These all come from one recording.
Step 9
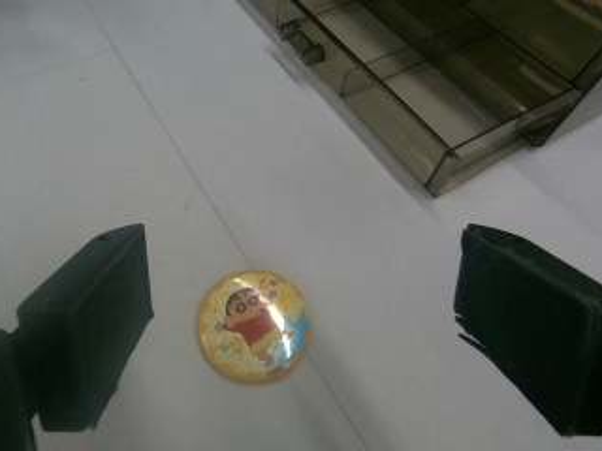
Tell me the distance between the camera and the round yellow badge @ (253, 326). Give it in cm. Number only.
16
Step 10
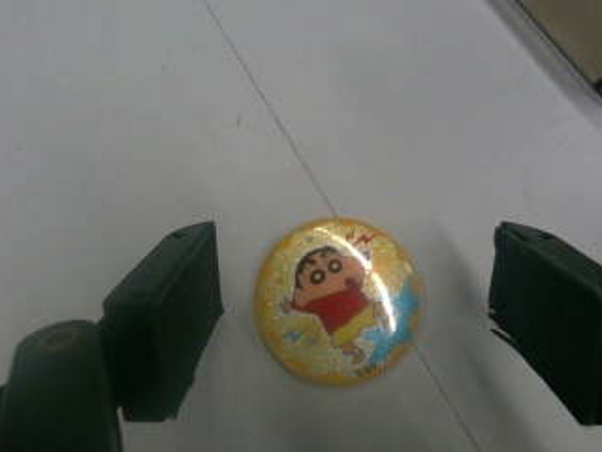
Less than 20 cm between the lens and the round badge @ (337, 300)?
yes
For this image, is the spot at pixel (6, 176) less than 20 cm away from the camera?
yes
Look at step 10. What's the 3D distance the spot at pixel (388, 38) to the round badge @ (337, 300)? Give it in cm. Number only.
9
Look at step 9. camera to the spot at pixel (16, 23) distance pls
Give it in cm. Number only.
24
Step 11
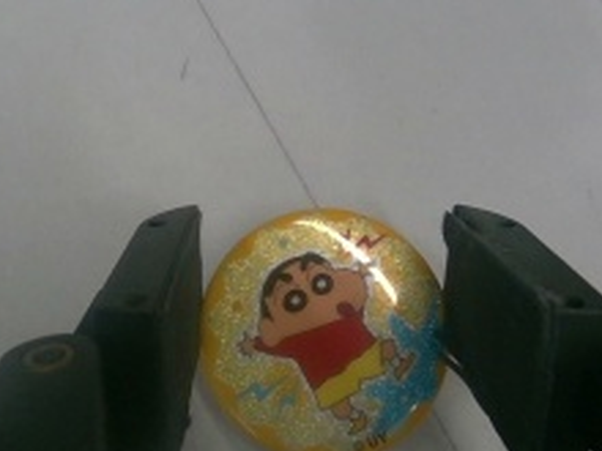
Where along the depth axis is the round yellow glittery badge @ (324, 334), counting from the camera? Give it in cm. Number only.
9
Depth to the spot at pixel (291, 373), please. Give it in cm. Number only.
9
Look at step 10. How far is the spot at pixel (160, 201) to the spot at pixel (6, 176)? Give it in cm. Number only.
5
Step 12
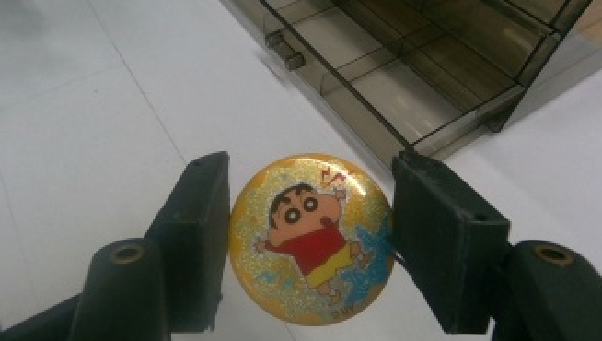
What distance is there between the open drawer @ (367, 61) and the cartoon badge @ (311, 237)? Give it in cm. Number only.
21
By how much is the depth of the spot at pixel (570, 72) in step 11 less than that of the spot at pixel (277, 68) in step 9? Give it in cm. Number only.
11
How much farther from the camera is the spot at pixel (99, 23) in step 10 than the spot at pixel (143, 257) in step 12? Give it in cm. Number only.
8
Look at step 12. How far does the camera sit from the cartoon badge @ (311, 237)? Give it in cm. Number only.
9
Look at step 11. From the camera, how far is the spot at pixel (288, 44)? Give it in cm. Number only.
14
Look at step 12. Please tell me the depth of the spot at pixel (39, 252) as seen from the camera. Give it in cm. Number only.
19
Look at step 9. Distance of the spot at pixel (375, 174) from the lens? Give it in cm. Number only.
21
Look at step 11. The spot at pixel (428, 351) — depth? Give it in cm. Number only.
9
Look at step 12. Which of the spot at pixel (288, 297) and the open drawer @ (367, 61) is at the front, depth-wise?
spot at pixel (288, 297)
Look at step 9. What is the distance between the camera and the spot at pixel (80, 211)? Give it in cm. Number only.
18
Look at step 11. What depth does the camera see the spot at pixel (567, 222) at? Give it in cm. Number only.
13
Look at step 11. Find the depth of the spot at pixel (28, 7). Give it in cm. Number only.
13
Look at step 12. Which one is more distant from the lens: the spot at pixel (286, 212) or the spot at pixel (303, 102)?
spot at pixel (303, 102)
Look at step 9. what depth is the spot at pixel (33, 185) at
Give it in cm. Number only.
18
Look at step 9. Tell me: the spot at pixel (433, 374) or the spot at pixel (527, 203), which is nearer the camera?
spot at pixel (433, 374)
